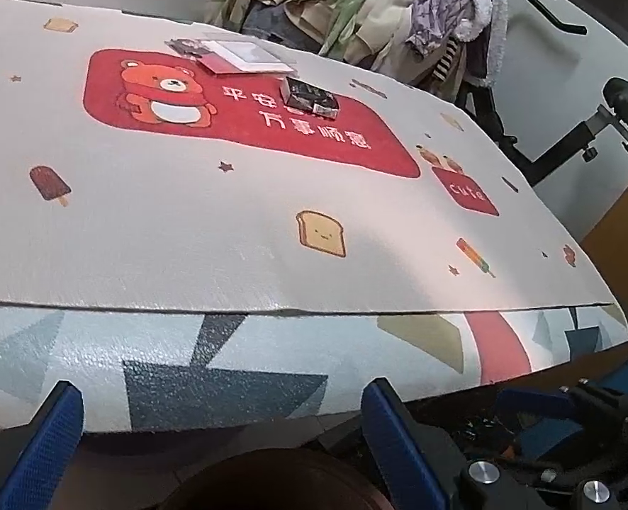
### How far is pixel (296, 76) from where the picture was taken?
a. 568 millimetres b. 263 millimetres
a

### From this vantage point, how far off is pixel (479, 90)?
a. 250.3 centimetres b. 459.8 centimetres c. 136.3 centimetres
c

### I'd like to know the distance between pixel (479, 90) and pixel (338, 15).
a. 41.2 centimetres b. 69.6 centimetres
b

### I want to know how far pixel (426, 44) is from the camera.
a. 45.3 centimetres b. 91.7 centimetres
b

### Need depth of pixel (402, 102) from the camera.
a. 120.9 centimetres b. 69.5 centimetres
b

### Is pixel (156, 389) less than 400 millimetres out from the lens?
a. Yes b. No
a

